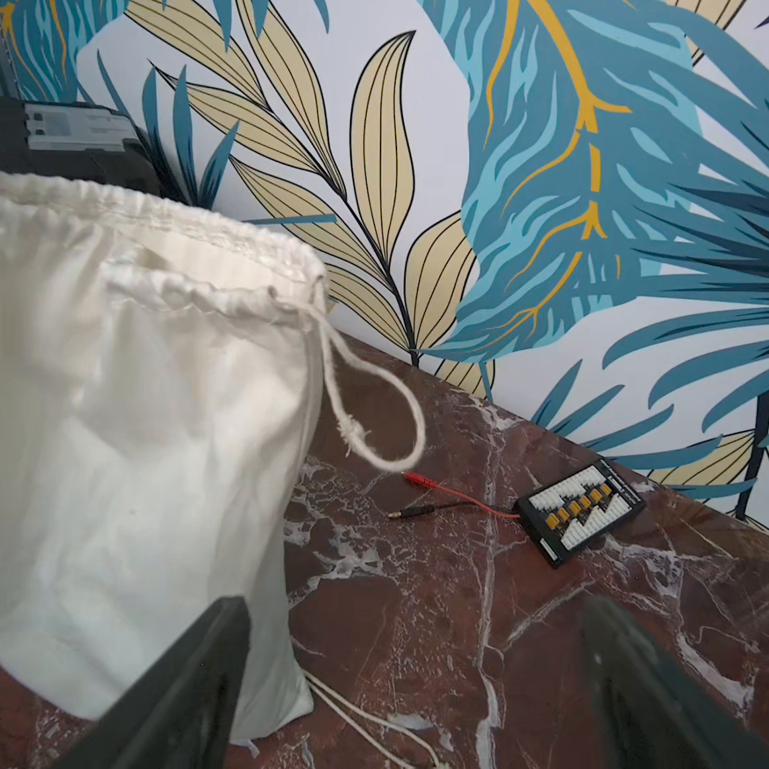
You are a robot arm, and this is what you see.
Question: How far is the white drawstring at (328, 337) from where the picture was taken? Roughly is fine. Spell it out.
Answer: fourteen centimetres

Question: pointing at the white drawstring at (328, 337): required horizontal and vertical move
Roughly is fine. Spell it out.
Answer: left by three centimetres and up by three centimetres

